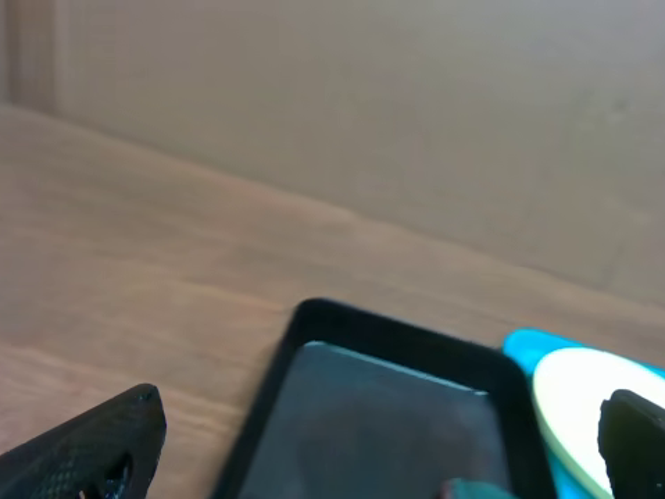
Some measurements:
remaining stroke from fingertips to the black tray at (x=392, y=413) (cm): 17.4
